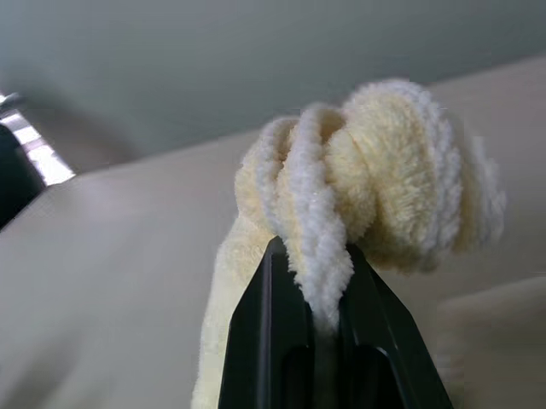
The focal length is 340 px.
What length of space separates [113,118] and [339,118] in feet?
2.88

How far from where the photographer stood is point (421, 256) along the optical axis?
0.08m

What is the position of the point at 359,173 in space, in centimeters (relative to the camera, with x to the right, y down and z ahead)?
(2.0, -0.7, 7.3)

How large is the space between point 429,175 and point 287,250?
35 millimetres

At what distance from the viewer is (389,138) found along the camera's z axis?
7.3 cm

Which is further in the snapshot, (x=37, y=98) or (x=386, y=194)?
(x=37, y=98)

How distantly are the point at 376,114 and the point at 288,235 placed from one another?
3.5 cm

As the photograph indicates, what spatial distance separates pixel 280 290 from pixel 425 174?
1.58 inches

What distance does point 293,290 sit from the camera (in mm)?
64

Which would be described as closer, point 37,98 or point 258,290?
point 258,290

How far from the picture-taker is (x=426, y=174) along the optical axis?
73 mm

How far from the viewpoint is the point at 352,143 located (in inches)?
3.03

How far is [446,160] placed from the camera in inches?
2.86

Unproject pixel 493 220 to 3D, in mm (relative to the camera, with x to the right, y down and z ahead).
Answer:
(53, 4, 79)

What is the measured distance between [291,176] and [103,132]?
917 millimetres

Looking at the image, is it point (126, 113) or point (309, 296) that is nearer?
point (309, 296)

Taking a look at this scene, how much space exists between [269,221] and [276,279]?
0.82 inches

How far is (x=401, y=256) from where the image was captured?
0.08 meters

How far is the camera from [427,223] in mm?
74

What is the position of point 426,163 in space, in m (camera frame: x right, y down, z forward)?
(0.034, -0.009, 0.073)

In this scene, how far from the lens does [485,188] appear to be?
77 mm
